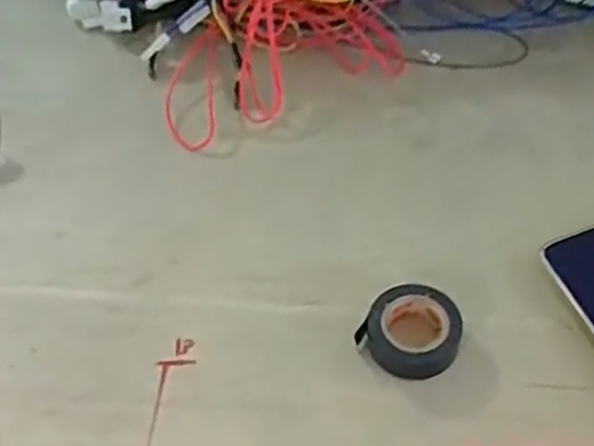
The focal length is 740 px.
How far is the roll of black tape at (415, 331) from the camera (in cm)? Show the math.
Endpoints: (355, 331), (463, 331)
Physical size ≈ 6.0 cm
Size in the image = 463 − 355 = 108 px
Distance = focal length × physical size ÷ size in the image = 740 × 6.0 ÷ 108 = 41.1 cm
